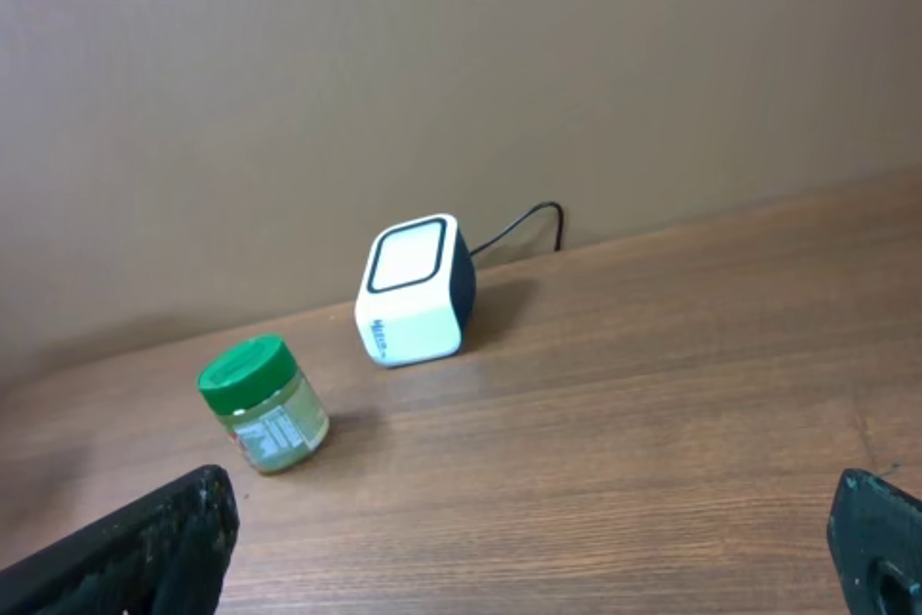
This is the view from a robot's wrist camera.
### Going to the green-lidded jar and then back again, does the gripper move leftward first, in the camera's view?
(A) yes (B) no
(A) yes

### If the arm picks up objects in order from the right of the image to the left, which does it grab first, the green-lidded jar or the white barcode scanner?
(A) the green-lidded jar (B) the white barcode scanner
(B) the white barcode scanner

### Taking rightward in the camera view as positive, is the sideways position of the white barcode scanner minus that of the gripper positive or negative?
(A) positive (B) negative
(B) negative

